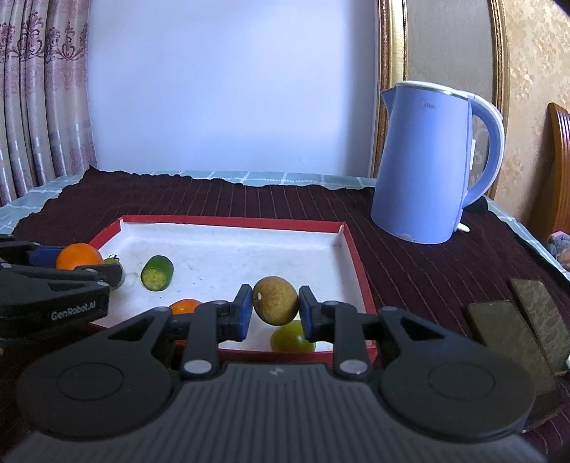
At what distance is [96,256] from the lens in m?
0.169

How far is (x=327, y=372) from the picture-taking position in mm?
55

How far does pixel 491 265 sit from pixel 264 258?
330 millimetres

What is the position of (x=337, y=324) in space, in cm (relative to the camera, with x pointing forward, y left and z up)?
(7.9, -2.0, -3.2)

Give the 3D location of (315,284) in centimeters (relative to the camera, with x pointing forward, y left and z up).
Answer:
(28.0, -4.3, -6.3)

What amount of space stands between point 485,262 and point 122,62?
1309 millimetres

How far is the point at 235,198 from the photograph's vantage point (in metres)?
0.492

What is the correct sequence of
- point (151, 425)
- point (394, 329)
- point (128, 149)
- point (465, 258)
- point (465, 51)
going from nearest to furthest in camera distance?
1. point (151, 425)
2. point (394, 329)
3. point (465, 258)
4. point (465, 51)
5. point (128, 149)

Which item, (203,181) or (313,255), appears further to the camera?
(203,181)

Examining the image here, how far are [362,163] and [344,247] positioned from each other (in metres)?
0.583

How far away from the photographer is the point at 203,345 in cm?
6.6

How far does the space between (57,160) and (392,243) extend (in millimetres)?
1306

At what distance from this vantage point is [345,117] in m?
0.758

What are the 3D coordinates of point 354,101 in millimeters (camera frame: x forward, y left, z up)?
(727, -242, 381)

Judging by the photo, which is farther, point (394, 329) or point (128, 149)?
point (128, 149)

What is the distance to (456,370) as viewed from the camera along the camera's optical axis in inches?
1.82

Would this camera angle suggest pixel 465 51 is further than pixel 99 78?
No

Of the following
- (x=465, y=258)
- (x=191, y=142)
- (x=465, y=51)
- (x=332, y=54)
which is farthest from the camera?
(x=191, y=142)

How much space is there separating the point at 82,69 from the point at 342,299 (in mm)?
1409

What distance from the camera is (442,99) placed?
10.98 inches

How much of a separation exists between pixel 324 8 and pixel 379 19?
202 mm

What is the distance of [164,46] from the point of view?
0.762 metres

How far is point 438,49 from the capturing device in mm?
504
